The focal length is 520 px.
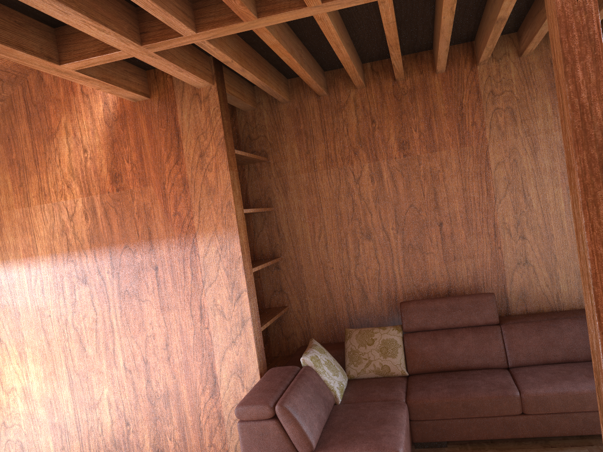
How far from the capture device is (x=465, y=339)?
3.40 m

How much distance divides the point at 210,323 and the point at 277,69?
176cm

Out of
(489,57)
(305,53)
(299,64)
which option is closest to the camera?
(299,64)

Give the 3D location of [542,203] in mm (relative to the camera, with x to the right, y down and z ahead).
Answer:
(1579, -175, 3554)

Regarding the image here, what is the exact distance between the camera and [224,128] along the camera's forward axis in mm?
3133

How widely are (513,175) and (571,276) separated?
788 millimetres

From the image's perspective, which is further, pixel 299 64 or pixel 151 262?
pixel 151 262

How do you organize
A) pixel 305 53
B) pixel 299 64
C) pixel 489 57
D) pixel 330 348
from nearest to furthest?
pixel 299 64
pixel 305 53
pixel 489 57
pixel 330 348

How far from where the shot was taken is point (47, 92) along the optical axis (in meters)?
3.36

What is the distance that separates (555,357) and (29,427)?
3476 mm

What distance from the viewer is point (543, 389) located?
9.48 ft

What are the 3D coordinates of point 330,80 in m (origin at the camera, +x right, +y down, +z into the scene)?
(0.15, -1.09, 3.81)

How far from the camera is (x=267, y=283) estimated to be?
400 centimetres

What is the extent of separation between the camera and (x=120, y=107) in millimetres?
3259

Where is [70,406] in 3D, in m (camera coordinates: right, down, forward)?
(-1.59, 1.18, 3.46)

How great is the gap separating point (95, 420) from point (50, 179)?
1.61m

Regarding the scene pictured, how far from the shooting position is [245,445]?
2598mm

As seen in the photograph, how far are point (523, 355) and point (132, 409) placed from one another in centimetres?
251

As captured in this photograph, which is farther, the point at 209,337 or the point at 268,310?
the point at 268,310

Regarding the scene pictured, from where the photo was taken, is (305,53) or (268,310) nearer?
(305,53)

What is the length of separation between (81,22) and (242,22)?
2.08 feet

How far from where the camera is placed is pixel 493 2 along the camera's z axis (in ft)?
8.82

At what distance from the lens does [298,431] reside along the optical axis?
253 cm
